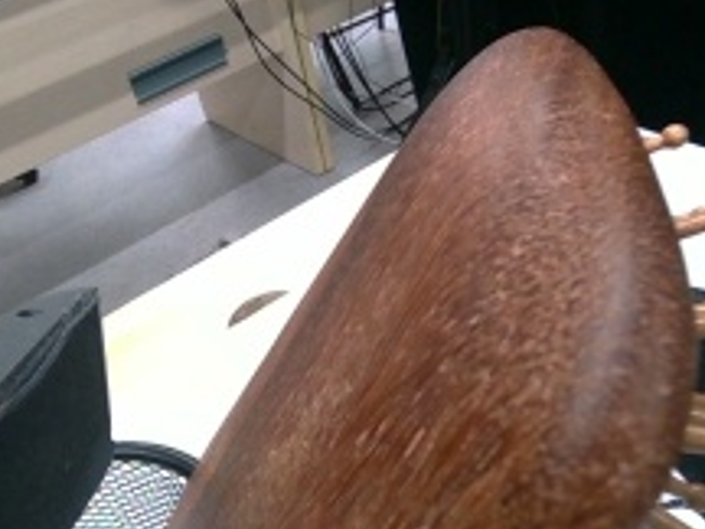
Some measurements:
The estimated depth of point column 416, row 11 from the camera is 132.5 centimeters.
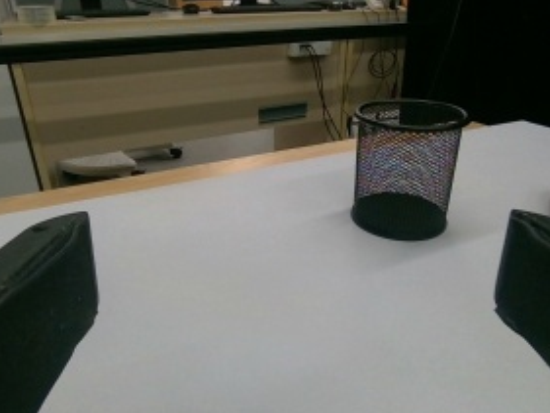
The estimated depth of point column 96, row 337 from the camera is 25.3 centimeters.
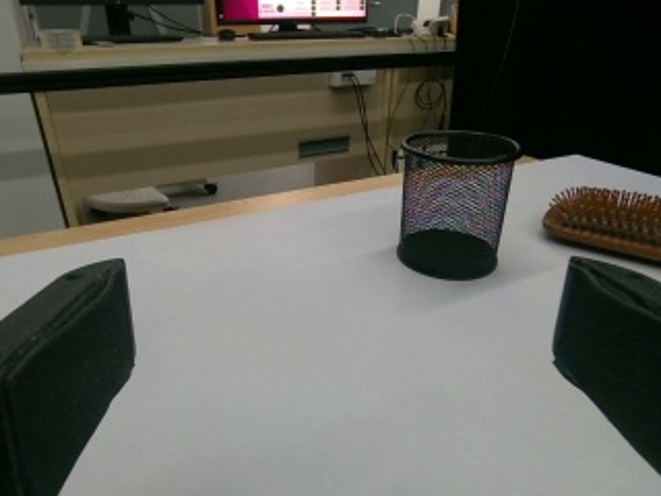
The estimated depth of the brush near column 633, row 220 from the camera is 40.7 centimeters.
